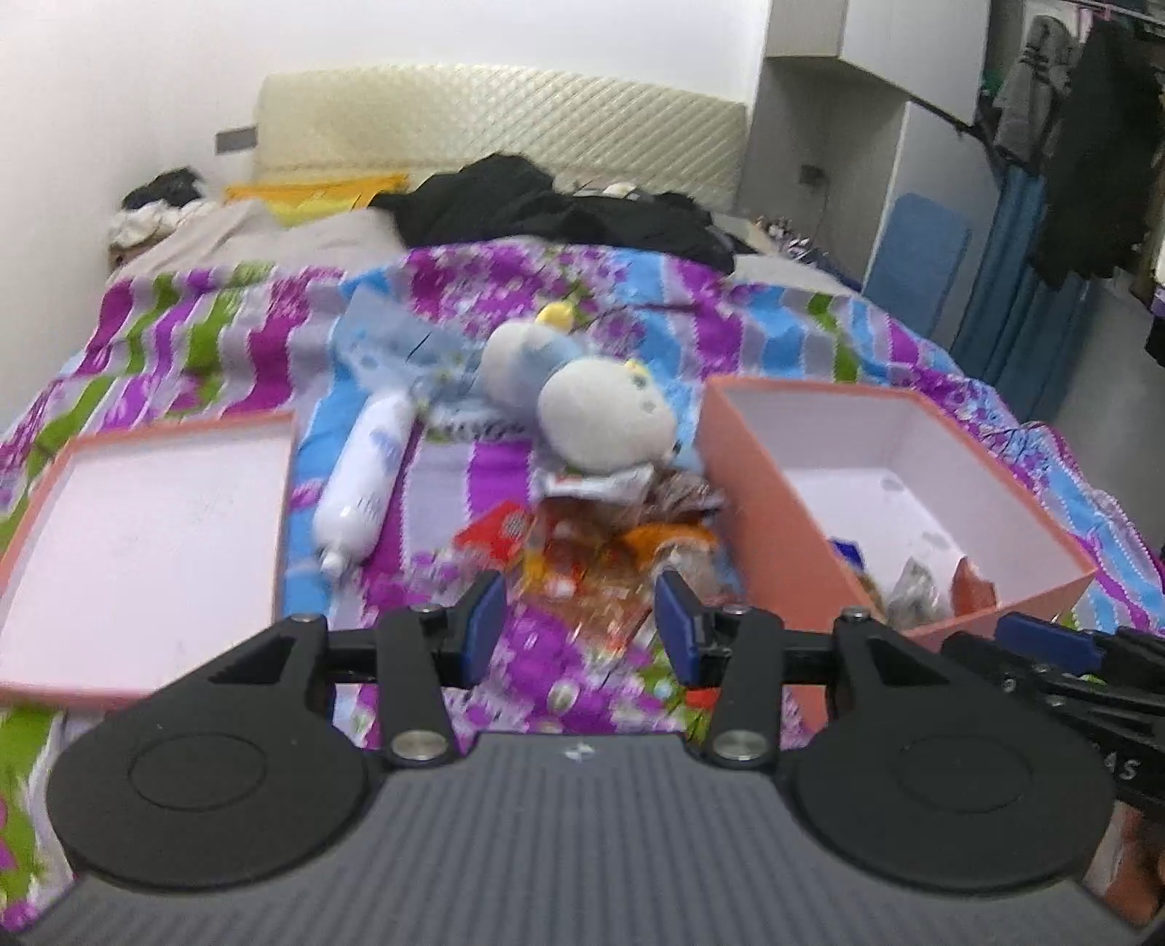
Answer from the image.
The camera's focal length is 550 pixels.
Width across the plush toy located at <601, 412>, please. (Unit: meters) about 0.099 m
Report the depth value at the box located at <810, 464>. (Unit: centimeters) about 61.8 cm
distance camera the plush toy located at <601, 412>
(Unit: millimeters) about 472 mm
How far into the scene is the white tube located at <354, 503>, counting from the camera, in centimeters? about 41.0 cm
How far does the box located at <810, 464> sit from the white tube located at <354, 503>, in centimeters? about 50.6 cm
